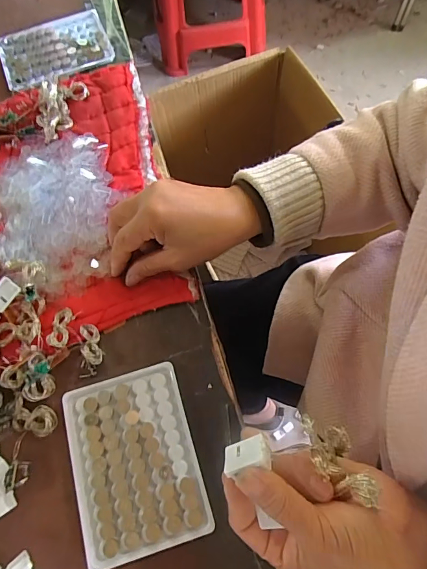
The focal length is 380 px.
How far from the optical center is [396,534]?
0.706 feet

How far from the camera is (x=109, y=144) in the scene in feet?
1.330

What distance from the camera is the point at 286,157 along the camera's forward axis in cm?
33.5

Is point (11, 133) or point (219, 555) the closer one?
point (219, 555)

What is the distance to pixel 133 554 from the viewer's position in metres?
0.275

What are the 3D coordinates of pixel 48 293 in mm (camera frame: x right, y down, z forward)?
(-153, 9, 353)

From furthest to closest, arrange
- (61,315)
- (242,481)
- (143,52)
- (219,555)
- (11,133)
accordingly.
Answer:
(143,52)
(11,133)
(61,315)
(219,555)
(242,481)

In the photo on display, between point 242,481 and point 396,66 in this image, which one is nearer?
point 242,481

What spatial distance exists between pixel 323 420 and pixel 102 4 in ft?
1.878

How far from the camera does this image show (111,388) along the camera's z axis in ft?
1.040

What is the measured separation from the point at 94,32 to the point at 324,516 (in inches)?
21.91

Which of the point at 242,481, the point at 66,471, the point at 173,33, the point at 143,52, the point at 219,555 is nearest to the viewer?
the point at 242,481

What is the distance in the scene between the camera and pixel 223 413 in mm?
316

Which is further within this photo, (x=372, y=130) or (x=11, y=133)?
(x=11, y=133)

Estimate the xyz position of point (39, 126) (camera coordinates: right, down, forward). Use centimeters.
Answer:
(-18.9, -17.2, 41.2)

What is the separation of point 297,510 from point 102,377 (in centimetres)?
18.8

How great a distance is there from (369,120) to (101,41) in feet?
1.109

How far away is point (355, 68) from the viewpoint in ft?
4.359

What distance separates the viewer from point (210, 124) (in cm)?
83.1

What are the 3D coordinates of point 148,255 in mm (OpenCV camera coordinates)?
(-58, -25, 334)

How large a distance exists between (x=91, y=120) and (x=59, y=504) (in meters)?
0.378

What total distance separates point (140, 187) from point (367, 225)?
0.759 feet

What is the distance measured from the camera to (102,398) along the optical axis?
0.313m
